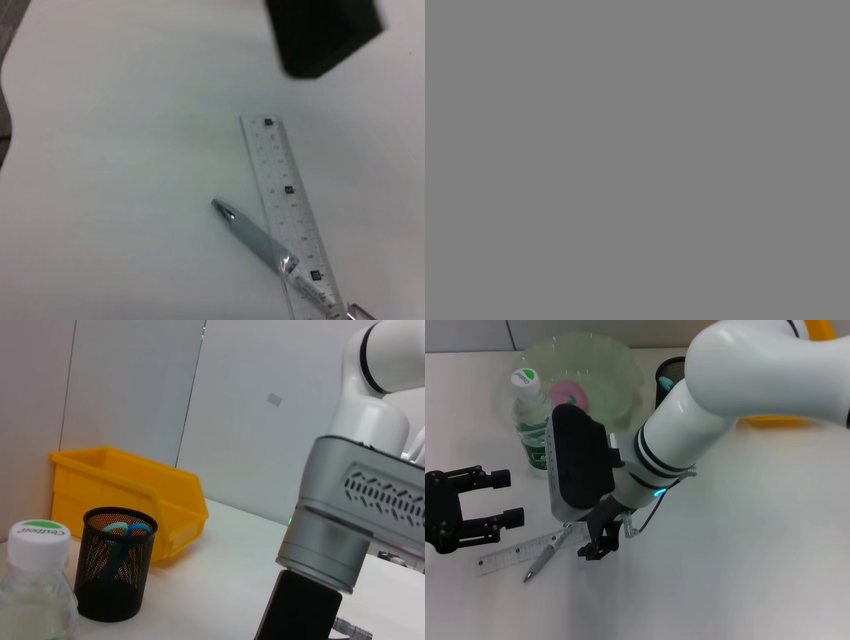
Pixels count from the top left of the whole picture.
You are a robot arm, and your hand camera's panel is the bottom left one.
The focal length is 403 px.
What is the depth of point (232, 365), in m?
0.903
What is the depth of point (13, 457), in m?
0.540
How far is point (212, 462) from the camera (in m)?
0.960
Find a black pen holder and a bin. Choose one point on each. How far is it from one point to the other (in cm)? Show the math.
Black pen holder: pixel (111, 576), depth: about 43.6 cm
Bin: pixel (127, 493), depth: about 55.9 cm
Difference in the image plane: about 8.5 cm
Depth difference = 55.9 - 43.6 = 12.3 cm
Distance = sqrt(difference in the image plane^2 + depth difference^2) = sqrt(8.5^2 + 12.3^2) = 15.0 cm
